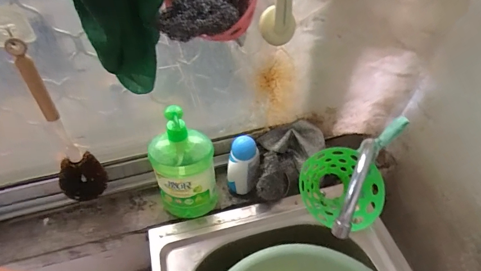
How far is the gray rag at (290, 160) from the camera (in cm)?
74.4
